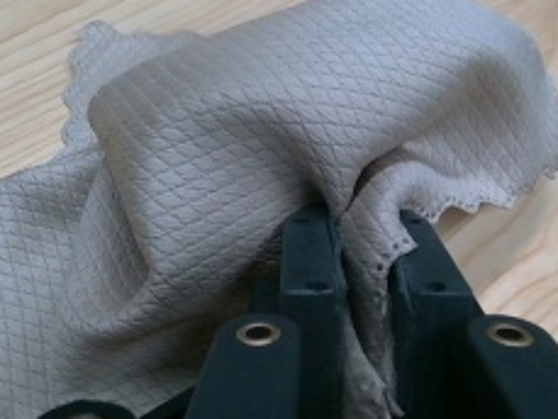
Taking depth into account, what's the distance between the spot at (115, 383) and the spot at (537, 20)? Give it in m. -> It's about 0.195 m.
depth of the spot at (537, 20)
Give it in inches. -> Looks like 7.9 in.
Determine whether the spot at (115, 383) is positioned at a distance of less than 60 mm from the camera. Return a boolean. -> False
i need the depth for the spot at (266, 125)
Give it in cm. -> About 9.1 cm from the camera.
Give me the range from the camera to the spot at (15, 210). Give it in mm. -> 113 mm from the camera.
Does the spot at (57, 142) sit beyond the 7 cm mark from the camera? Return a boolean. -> True
